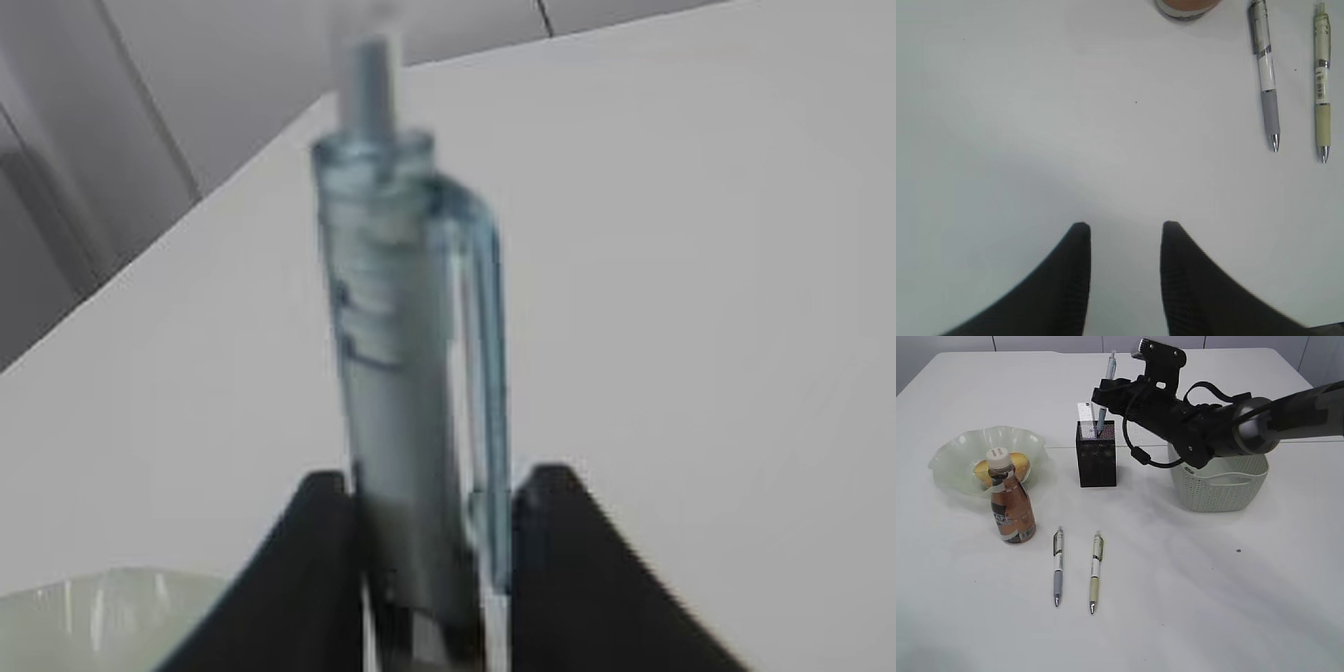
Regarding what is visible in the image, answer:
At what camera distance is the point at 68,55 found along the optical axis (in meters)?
1.231

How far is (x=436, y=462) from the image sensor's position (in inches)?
4.12

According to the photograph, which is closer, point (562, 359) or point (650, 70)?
point (562, 359)

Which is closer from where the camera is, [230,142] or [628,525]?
[628,525]

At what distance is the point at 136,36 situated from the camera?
1158 mm

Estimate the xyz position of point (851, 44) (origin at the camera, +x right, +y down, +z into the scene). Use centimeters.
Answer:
(24.1, -17.4, 69.4)

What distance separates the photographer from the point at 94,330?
77.1 cm

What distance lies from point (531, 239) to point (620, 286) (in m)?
0.091

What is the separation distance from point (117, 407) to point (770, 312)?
14.21 inches

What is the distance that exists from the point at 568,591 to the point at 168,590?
1.067 ft

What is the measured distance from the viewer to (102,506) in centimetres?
56.7

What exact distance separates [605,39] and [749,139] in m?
0.279

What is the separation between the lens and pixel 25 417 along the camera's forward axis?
0.692m

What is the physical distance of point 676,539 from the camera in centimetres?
39.9

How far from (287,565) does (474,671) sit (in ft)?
0.091

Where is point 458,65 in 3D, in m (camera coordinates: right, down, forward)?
(0.008, -0.228, 0.978)

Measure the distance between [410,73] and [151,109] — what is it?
34.3cm

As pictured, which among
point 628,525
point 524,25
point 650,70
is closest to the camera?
point 628,525

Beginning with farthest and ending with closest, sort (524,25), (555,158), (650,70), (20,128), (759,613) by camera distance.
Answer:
(20,128) → (524,25) → (650,70) → (555,158) → (759,613)

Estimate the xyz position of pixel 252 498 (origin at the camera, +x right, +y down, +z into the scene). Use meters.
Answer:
(-0.086, 0.071, 0.520)

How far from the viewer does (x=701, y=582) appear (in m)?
0.379

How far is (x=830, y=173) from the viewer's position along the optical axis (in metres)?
0.571

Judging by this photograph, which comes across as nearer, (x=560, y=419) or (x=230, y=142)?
(x=560, y=419)
